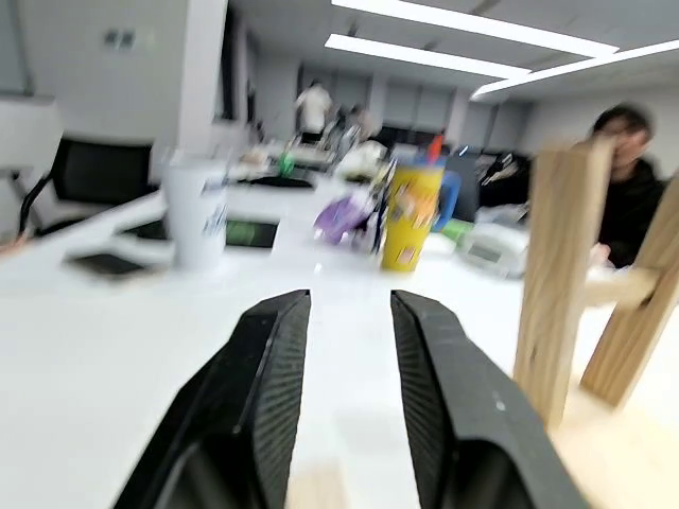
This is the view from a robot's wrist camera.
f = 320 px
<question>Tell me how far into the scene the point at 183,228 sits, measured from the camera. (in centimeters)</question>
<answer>45.8</answer>
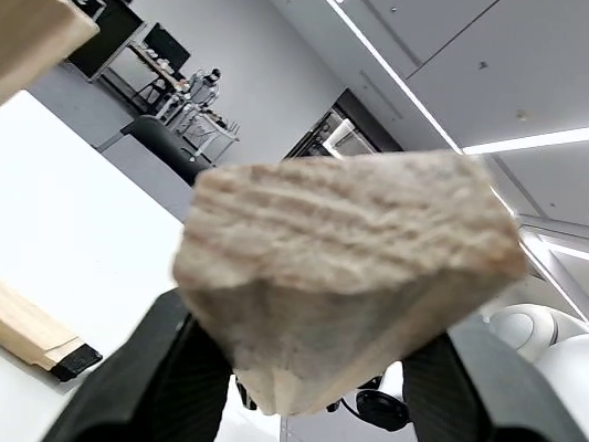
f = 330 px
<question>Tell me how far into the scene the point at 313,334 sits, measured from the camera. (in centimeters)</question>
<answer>5.9</answer>
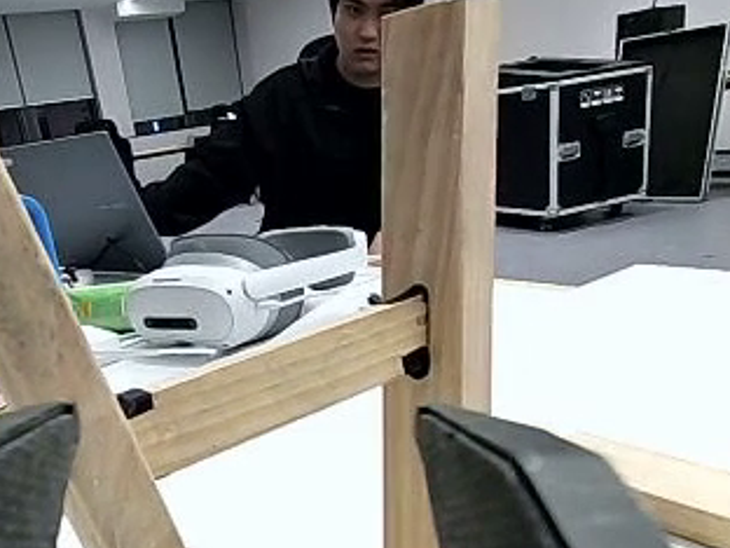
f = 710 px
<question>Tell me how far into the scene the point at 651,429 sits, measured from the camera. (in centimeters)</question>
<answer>44.6</answer>
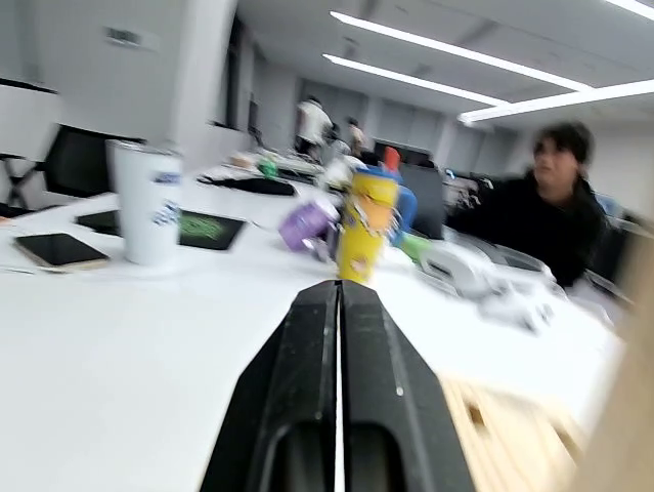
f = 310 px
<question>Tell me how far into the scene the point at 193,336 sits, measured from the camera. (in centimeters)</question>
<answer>33.7</answer>
